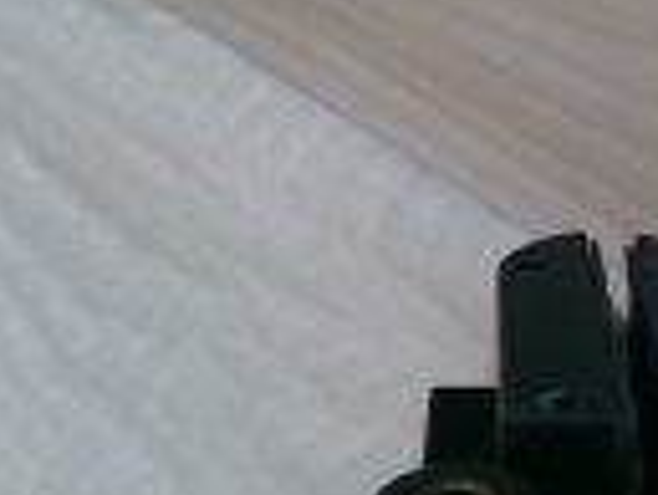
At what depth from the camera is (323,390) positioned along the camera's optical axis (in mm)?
160

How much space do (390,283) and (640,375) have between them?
82 mm

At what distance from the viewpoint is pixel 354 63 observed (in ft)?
0.647

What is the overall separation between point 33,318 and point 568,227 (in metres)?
0.083

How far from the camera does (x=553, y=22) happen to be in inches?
7.63

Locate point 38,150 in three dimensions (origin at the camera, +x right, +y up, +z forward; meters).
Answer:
(-0.048, 0.017, 0.199)

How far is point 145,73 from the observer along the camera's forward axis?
205mm

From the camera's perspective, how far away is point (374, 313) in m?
0.166

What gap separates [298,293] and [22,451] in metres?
0.044

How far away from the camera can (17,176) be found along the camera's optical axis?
0.196 meters

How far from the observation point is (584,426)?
2.89 inches

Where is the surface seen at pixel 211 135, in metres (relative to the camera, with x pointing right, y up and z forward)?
(-0.019, 0.019, 0.193)

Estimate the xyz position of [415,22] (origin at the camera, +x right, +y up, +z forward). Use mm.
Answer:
(16, 40, 200)

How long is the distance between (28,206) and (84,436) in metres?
0.046

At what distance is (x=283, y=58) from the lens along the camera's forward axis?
20.1 centimetres

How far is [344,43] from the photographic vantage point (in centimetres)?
20.0

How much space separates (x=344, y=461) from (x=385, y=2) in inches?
3.59
